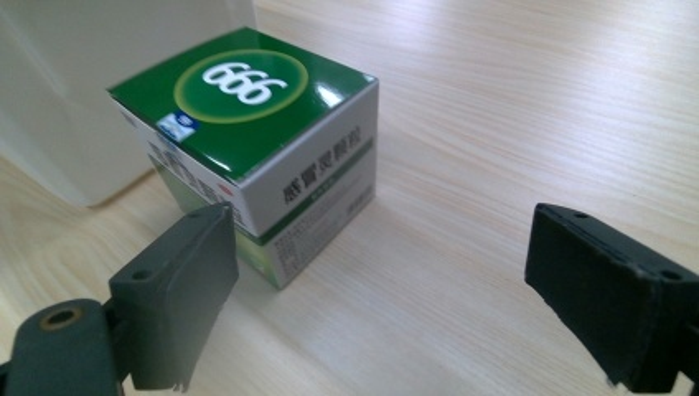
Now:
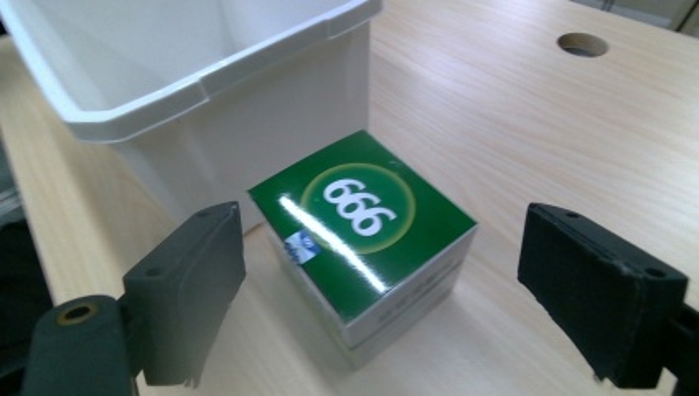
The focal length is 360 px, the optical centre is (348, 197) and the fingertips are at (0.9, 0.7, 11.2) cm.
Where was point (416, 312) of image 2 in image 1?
[335, 207]
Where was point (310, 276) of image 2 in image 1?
[191, 151]
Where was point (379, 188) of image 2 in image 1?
[267, 66]
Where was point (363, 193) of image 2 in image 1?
[248, 72]
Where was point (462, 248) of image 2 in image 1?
[367, 110]
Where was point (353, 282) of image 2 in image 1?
[242, 144]
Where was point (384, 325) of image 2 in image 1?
[297, 211]
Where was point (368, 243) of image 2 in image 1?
[257, 109]
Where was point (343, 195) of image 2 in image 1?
[225, 76]
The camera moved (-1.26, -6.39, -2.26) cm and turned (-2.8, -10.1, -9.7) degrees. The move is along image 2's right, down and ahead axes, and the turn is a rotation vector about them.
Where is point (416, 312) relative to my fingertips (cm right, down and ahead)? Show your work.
In image 1: (335, 207)
Lens distortion: small
Without the rotation = (335, 207) rotated by (2.8, 10.1, 9.7) degrees = (398, 193)
Shift in y = 193 - 312 = -119 px
Pixels from centre = 193 - 197 = -4 px
Depth = (focal length * move down - pixels from centre * move ahead) / shift = (360 * (-6.39) - (-4) * (-2.26)) / (-119) = (-2300.4 - 9.04) / (-119) = -2309.44 / (-119) = 19.4 cm
Right of the camera = (x - centre x) * depth / focal length = (416 - 348) * 19.4 / 360 = 3.7 cm
Down from the camera = (y - centre y) * depth / focal length = (312 - 197) * 19.4 / 360 = 6.2 cm
From the fingertips = (right, down, depth) - fingertips = (3.7, 6.2, 19.4) - (0.9, 0.7, 11.2) = (2.8, 5.5, 8.2) cm
Between the fingers? no
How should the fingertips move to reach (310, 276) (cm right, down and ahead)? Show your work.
In image 1: (191, 151)
Lens distortion: small
Without the rotation = (191, 151) rotated by (2.8, 10.1, 9.7) degrees = (271, 117)
Shift in y = 117 - 276 = -159 px
Pixels from centre = 117 - 197 = -80 px
Depth = (focal length * move down - pixels from centre * move ahead) / shift = (360 * (-6.39) - (-80) * (-2.26)) / (-159) = (-2300.4 - 180.8) / (-159) = -2481.2 / (-159) = 15.6 cm
Right of the camera = (x - centre x) * depth / focal length = (310 - 348) * 15.6 / 360 = -1.6 cm
Down from the camera = (y - centre y) * depth / focal length = (276 - 197) * 15.6 / 360 = 3.4 cm
From the fingertips = (right, down, depth) - fingertips = (-1.6, 3.4, 15.6) - (0.9, 0.7, 11.2) = (-2.5, 2.7, 4.4) cm
Between the fingers? no
